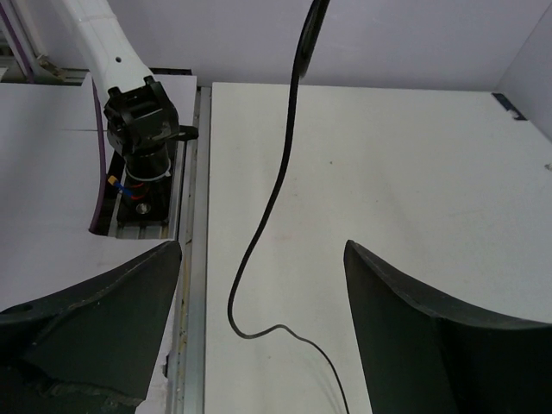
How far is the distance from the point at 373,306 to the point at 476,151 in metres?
0.67

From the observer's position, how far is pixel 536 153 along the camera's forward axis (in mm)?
669

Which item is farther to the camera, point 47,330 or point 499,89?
point 499,89

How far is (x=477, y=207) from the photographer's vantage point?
55.6 cm

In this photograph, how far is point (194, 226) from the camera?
0.49 metres

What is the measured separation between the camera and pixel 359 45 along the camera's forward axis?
72.0cm

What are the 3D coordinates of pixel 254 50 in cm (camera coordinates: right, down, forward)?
(-4.7, -34.0, 70.6)

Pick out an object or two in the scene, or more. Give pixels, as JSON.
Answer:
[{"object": "cable", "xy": [278, 185]}]

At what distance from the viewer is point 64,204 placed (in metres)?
0.48

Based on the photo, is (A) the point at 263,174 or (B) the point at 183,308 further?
(A) the point at 263,174

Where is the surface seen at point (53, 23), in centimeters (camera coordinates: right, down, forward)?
(-41.7, -35.2, 62.3)

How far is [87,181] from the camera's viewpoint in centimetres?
51.1

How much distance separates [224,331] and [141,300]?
0.997 feet

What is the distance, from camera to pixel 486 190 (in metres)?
0.59

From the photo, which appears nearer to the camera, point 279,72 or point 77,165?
point 77,165

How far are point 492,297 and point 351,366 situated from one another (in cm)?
22.6

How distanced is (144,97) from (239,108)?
279 millimetres

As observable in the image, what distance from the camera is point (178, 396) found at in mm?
344
